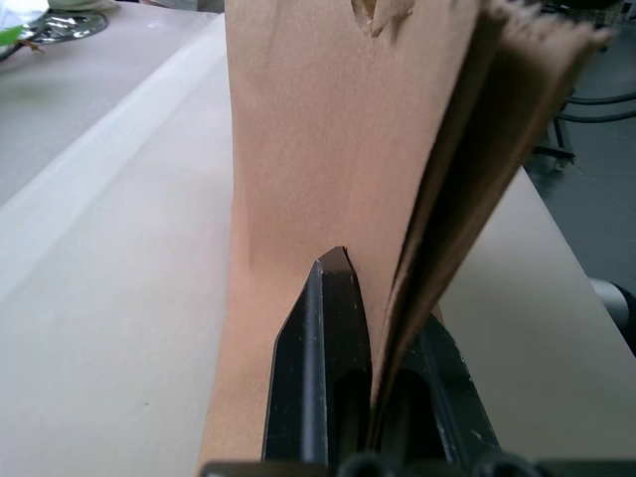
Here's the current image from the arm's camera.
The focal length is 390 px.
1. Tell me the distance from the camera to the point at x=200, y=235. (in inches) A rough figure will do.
Roughly 9 in.
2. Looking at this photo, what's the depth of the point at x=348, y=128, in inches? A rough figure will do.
Depth: 3 in.
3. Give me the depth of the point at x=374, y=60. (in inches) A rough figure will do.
That's 3 in.
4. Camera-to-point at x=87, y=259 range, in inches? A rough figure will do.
About 8 in.
